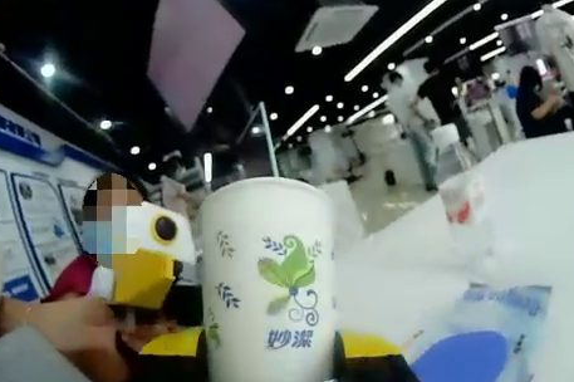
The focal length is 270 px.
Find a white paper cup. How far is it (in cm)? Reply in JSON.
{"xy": [266, 280], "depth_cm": 9.0}
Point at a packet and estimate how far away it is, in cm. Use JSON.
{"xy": [480, 346], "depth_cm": 14.2}
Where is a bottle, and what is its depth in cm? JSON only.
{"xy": [465, 202], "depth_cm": 23.8}
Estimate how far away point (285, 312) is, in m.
0.088
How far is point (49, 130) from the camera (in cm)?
225.3
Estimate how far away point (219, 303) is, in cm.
9.3
